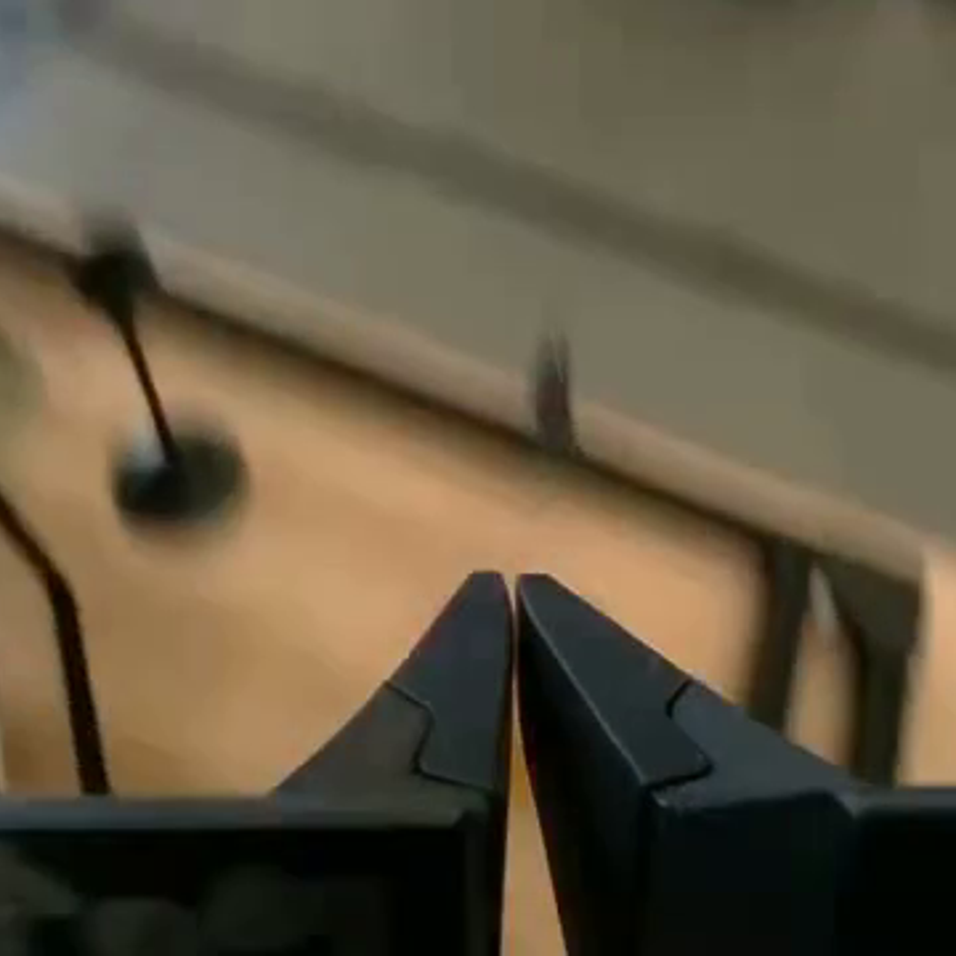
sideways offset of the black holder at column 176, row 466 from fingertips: 151 mm left
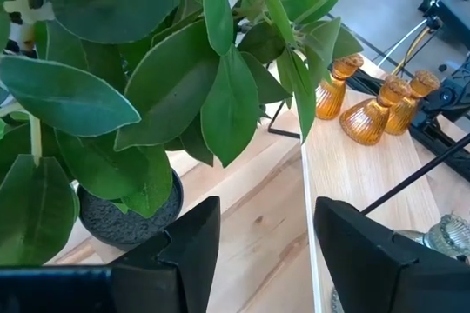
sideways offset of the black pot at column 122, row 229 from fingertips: 152 mm left
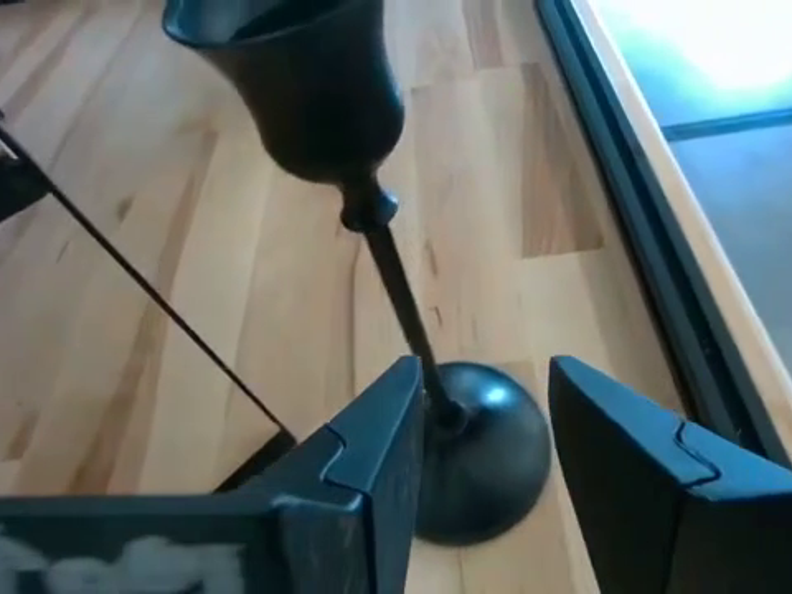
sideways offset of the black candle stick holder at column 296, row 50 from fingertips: 29 mm left
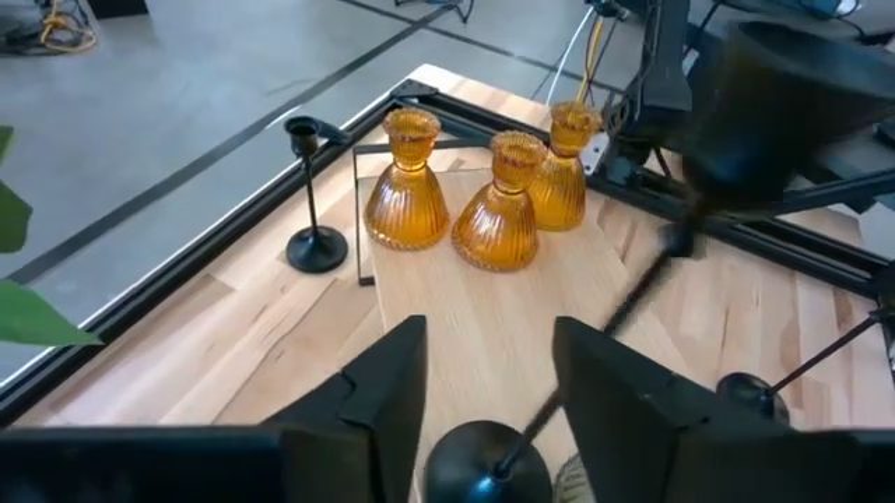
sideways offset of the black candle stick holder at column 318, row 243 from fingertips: 164 mm left
